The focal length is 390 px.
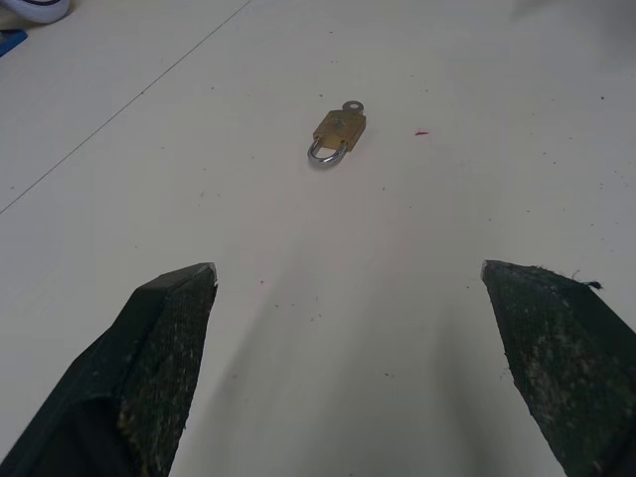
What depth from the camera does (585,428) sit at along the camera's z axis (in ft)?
0.21

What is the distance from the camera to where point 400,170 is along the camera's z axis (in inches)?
7.63

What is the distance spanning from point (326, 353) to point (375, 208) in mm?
72

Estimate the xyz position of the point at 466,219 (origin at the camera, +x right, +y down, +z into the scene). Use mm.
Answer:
(63, -9, 168)

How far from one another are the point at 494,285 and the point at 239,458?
0.10 metres

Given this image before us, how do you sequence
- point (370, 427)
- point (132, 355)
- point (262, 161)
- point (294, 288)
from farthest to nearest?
point (262, 161)
point (294, 288)
point (370, 427)
point (132, 355)

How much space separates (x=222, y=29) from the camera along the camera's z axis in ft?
1.08

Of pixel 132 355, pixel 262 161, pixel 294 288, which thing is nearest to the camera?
pixel 132 355

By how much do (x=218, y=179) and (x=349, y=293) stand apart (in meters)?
0.10

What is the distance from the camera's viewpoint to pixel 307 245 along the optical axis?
0.18m

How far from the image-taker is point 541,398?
0.08 m

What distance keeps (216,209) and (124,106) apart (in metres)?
0.15

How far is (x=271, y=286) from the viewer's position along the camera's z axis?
0.17 meters

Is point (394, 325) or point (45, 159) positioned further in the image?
point (45, 159)

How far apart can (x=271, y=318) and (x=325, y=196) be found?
0.220 feet

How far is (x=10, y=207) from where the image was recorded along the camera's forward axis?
24.4 cm

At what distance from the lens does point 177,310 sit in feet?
0.25

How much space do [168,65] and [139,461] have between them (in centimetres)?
31.9

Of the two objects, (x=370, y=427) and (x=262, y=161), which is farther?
(x=262, y=161)

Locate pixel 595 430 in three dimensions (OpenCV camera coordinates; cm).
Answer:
(4.5, 3.1, 6.3)

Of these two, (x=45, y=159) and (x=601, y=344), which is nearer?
(x=601, y=344)

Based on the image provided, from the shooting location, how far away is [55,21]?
1.450 ft

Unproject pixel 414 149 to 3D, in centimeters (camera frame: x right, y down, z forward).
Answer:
(4.9, -4.7, 20.0)
